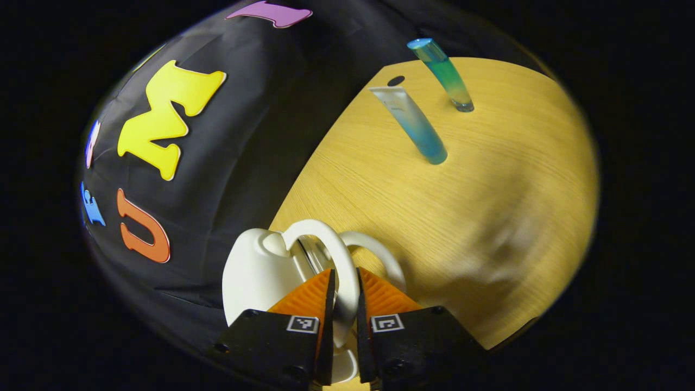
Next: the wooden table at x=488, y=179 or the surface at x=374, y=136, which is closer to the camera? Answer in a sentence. In the depth comparison of the wooden table at x=488, y=179 and the surface at x=374, y=136, the closer one is the wooden table at x=488, y=179.
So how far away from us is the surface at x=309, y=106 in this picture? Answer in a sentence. The surface at x=309, y=106 appears at a camera distance of 34.9 cm.
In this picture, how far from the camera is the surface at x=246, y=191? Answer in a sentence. Looking through the camera, the surface at x=246, y=191 is about 36.8 cm away.
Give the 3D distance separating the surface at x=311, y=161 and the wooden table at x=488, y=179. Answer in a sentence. In the real scene, the surface at x=311, y=161 and the wooden table at x=488, y=179 are separated by 37.0 cm, point to point.
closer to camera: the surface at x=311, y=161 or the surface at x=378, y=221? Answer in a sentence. Comparing the surface at x=311, y=161 with the surface at x=378, y=221, the nearer to the camera is the surface at x=378, y=221.
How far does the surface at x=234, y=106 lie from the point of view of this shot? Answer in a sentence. Along the camera's viewing axis, the surface at x=234, y=106 is 25.5 cm out.
